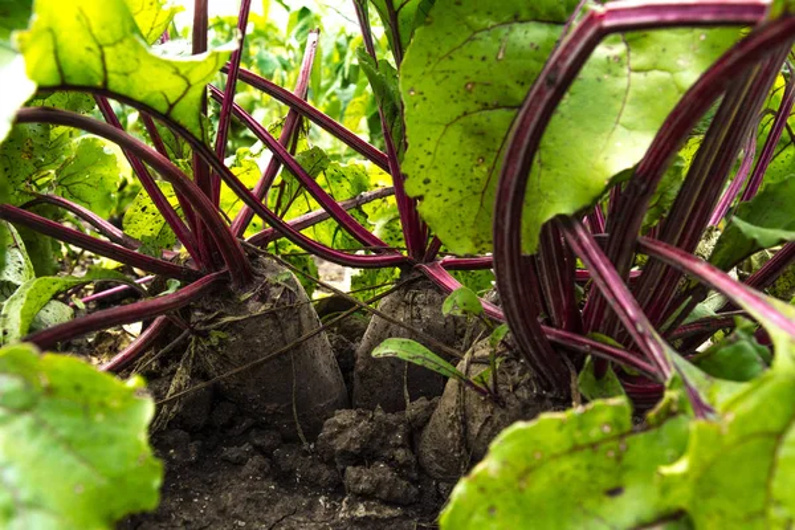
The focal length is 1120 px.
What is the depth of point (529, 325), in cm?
34.5
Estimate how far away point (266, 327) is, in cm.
44.0
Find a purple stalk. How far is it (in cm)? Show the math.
Position in the image: (235, 188)
Endpoints: (57, 88), (410, 263)
Size in pixels = sqrt((410 - 57)**2 + (263 - 88)**2) = 394 px
True size ~ 15.5 cm
Depth = focal length * true size / size in pixels = 1120 * 15.5 / 394 = 44.1 cm
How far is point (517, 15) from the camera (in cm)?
34.6
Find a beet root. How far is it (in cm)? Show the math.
Position in the image: (261, 335)
Endpoints: (228, 292), (318, 432)
Size in pixels = sqrt((318 - 228)**2 + (432 - 292)**2) = 166 px
True size ~ 6.7 cm
Depth = focal length * true size / size in pixels = 1120 * 6.7 / 166 = 45.2 cm
